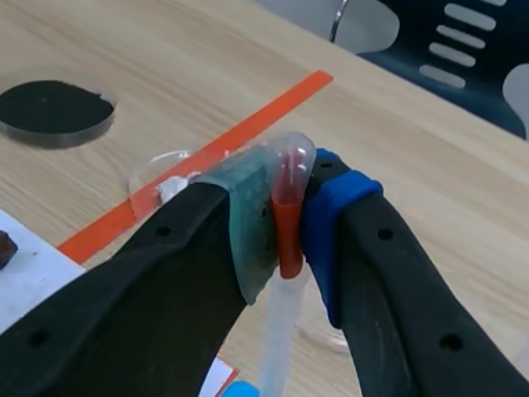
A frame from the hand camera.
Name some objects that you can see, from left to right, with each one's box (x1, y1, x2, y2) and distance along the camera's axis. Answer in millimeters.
1. orange tape strip: [58, 71, 332, 264], 341 mm
2. petri dish: [127, 149, 199, 220], 383 mm
3. petri dish: [296, 275, 349, 354], 329 mm

